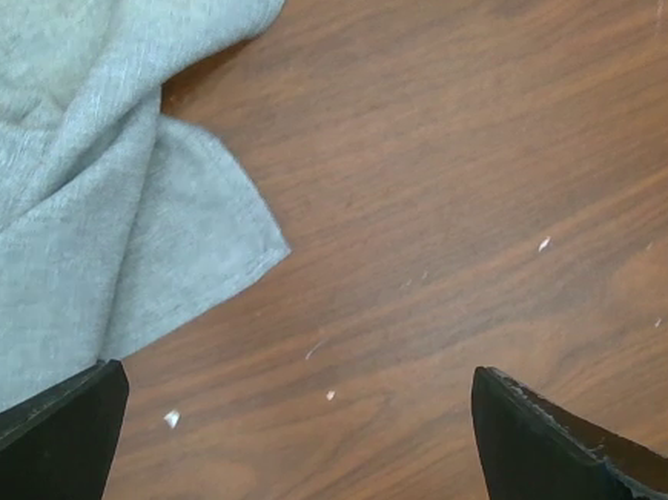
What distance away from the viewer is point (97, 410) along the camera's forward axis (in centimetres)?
12.7

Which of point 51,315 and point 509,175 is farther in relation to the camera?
point 509,175

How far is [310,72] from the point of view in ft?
1.083

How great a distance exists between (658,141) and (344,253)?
0.657ft

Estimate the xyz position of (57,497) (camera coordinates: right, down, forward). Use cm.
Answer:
(-5.1, 4.6, 10.7)

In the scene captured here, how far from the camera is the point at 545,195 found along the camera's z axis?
349 millimetres

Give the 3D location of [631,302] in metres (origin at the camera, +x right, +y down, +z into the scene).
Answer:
(0.179, 0.032, 0.358)

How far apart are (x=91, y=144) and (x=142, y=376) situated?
12.7 centimetres

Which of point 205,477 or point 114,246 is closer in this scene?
point 114,246

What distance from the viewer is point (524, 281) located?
1.143ft

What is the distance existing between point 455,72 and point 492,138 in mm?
42

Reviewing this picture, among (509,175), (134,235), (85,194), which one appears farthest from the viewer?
(509,175)

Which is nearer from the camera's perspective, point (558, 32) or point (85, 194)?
point (85, 194)

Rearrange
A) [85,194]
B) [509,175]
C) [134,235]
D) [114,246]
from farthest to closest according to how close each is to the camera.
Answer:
[509,175], [134,235], [114,246], [85,194]

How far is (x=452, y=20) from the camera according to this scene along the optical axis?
1.117ft

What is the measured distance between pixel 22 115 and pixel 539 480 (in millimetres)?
284

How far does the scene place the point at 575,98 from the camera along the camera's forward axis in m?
0.351

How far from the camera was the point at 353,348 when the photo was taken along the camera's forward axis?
33.6 cm

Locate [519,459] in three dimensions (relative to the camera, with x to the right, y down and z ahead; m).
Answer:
(0.035, 0.039, 0.110)

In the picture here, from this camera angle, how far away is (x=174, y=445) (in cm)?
32.3

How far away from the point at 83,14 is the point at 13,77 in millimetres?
48

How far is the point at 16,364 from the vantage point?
26.5cm

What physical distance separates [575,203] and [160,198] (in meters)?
0.236
